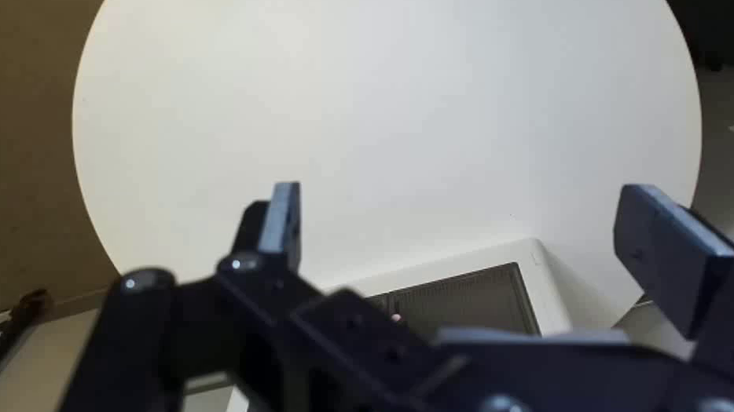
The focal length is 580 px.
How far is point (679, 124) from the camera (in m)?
0.796
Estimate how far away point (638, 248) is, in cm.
15.0
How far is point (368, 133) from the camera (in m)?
0.830
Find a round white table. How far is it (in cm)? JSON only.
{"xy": [386, 60], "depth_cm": 78.2}
